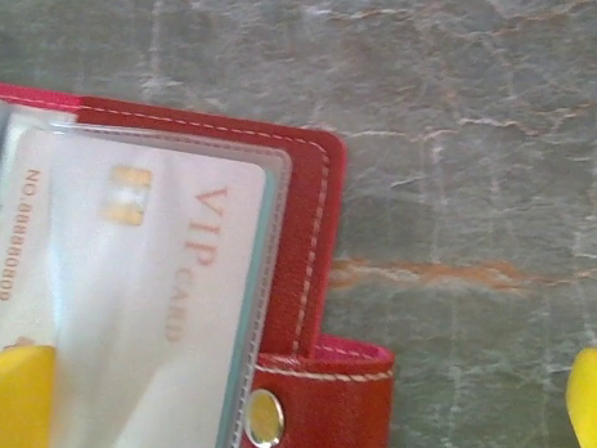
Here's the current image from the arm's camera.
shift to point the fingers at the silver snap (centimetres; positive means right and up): -1.0, -0.3
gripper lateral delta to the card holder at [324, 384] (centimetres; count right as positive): 0.1
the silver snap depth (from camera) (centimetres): 8.9
